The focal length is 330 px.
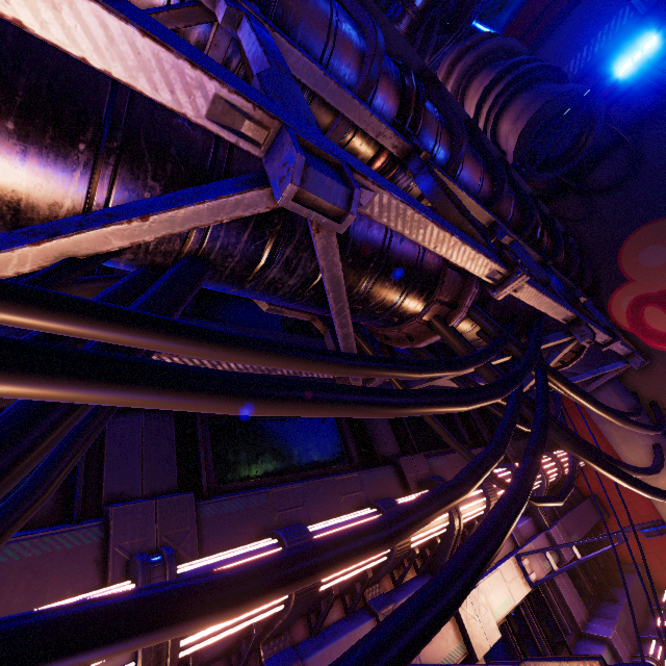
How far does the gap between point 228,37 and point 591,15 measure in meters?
19.8

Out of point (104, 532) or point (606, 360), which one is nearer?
point (104, 532)

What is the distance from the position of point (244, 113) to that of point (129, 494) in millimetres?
4600

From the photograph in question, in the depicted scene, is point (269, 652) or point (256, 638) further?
point (269, 652)

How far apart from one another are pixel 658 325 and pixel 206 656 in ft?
45.4

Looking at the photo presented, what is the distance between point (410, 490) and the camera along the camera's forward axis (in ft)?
21.4

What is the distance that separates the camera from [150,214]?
1441mm

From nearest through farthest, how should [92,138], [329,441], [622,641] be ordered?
[92,138]
[329,441]
[622,641]

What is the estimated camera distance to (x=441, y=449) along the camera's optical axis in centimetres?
916

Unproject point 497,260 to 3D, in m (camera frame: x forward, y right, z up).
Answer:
(3.04, 1.51, 0.66)

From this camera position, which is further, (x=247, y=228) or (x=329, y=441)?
(x=329, y=441)

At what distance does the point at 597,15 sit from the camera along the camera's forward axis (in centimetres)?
1411

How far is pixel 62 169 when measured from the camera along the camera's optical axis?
1.53 m

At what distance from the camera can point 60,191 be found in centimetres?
157

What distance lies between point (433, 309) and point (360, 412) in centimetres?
245

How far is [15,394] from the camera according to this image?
2.35ft

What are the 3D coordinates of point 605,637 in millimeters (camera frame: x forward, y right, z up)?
(7801, 6375, -7130)

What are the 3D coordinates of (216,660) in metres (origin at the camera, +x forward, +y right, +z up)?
(3.81, -1.33, -3.75)

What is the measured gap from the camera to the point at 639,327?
1066cm

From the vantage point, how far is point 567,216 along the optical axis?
497 inches

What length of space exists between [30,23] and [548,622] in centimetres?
1220

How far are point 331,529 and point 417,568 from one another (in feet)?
9.17

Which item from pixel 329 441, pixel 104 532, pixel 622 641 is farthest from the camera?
pixel 622 641
